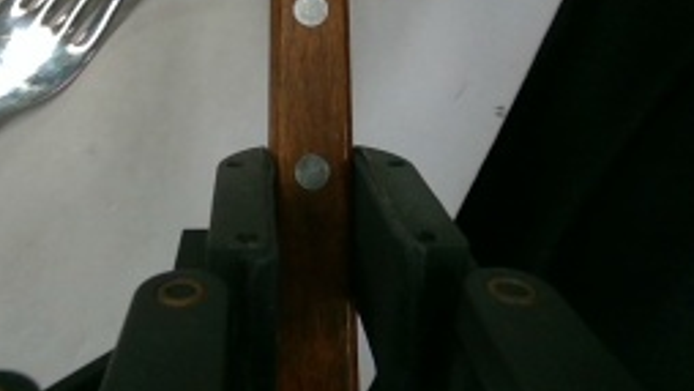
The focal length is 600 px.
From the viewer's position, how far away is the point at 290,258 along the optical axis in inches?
3.43

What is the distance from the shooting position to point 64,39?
0.432ft

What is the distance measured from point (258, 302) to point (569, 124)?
18.8cm

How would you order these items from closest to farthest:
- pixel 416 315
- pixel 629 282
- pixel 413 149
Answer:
1. pixel 416 315
2. pixel 413 149
3. pixel 629 282

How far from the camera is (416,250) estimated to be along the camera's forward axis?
69 millimetres

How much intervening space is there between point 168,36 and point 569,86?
154 millimetres

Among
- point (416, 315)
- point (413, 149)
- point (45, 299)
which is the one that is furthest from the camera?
point (413, 149)

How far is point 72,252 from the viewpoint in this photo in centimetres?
13.2

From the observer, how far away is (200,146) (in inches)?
5.57

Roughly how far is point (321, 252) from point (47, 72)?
87 mm

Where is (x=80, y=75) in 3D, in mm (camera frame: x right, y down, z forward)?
(-64, -29, 133)

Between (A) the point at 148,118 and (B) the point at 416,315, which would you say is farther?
(A) the point at 148,118

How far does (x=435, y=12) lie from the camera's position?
6.33 inches

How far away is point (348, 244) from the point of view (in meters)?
0.089

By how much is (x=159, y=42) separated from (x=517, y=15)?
9.8 cm

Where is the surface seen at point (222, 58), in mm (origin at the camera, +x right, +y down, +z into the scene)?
(-31, -34, 144)

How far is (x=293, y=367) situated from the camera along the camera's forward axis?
0.282 feet

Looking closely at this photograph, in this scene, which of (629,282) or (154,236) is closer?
(154,236)

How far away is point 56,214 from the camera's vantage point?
5.16 inches

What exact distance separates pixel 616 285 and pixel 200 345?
19.4cm

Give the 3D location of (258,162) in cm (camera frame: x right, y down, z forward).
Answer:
(-1.4, -0.5, 9.0)

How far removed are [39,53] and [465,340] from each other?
0.117 metres
